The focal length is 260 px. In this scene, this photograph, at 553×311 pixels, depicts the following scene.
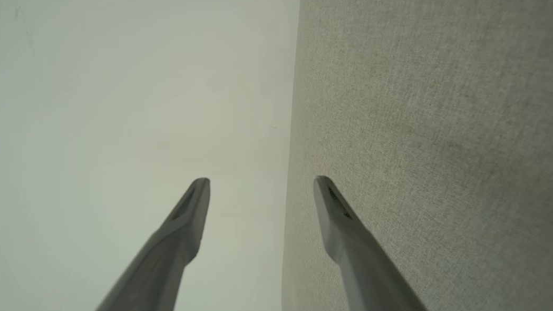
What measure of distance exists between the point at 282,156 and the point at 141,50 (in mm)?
411

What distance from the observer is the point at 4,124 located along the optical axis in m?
0.559

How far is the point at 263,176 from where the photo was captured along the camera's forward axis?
0.735 metres

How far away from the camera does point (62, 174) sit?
0.637 m

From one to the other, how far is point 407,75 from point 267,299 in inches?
40.75

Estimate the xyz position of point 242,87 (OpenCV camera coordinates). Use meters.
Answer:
(-0.081, -0.161, 0.625)

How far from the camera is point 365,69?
206 mm

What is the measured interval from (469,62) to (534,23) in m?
0.028

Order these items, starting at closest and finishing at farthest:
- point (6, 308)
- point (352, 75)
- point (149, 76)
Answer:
point (352, 75) → point (149, 76) → point (6, 308)

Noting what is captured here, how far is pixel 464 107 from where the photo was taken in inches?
5.09

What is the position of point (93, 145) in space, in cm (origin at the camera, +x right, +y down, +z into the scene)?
(-45.2, -2.5, 62.4)

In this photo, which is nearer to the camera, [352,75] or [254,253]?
[352,75]

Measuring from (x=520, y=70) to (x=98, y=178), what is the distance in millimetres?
800

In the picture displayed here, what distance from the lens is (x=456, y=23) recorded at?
0.131m

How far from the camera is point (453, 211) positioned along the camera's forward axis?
138 millimetres

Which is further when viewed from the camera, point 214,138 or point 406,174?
point 214,138

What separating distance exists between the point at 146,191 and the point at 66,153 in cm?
20.8

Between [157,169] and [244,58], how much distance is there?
360 millimetres

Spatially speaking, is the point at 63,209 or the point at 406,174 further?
the point at 63,209

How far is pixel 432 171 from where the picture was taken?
14.8cm

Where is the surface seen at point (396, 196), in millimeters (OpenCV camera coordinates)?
(83, 28, 178)

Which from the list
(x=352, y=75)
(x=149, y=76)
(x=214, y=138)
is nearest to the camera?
(x=352, y=75)

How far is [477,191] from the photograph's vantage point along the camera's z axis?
0.408 ft
